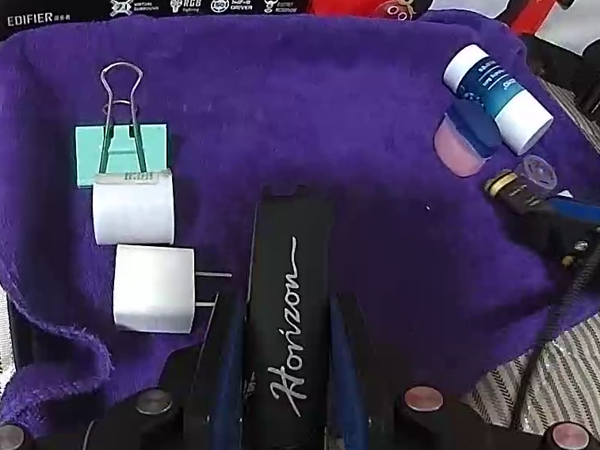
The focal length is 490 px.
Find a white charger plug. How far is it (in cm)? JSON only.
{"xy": [154, 288], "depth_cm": 15.9}
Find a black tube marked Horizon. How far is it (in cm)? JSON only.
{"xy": [287, 332], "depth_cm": 11.5}
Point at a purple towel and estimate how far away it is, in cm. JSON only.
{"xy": [293, 101], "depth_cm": 27.2}
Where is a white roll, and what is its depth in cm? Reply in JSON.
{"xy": [132, 212], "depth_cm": 17.5}
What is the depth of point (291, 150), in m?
0.249
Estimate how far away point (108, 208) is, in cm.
17.3
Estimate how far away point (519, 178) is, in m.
0.241
